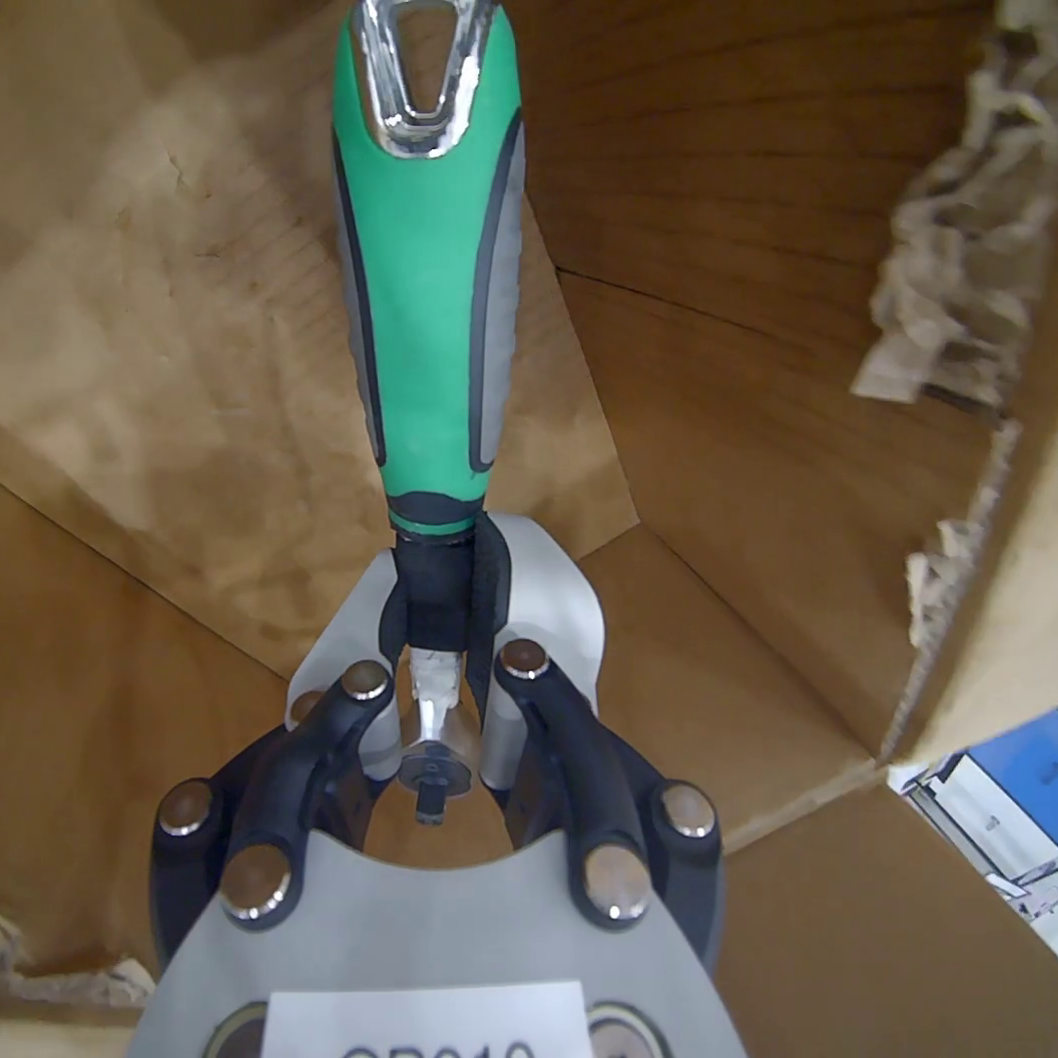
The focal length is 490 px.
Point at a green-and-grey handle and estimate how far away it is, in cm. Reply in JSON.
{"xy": [431, 188], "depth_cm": 6.3}
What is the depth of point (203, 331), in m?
0.165
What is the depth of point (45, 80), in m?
0.116
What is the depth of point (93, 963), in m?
0.121
